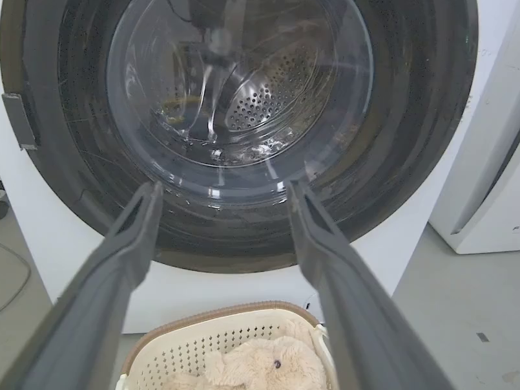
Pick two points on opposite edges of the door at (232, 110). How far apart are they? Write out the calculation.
Physical size: about 47.7 cm
Edges: (20, 110), (462, 110)
Size in the image = 462 - 20 = 442 px
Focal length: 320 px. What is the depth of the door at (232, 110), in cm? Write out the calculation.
Distance from the camera = focal length * physical size / size in the image = 320 * 47.7 / 442 = 34.5 cm
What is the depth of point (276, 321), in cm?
50.8
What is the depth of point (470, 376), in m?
0.551
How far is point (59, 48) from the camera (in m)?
0.310
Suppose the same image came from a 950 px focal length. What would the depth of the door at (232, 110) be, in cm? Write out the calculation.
Distance from the camera = focal length * physical size / size in the image = 950 * 47.7 / 442 = 102.5 cm
